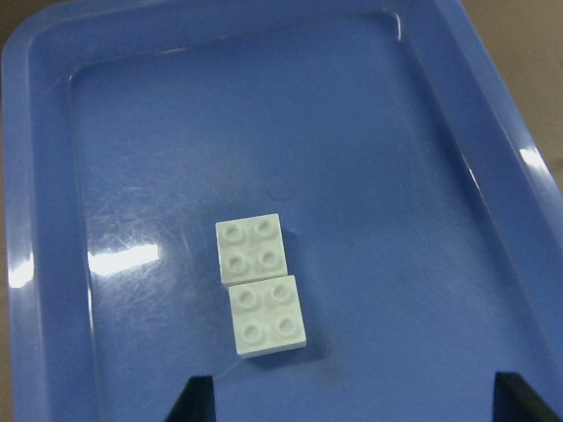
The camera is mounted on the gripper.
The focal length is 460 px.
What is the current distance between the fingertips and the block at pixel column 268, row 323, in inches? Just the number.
2.5
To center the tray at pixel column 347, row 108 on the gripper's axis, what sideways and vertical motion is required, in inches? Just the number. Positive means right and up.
0.2, 4.4
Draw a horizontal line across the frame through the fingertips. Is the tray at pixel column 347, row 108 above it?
yes
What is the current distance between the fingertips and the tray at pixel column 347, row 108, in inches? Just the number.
6.9
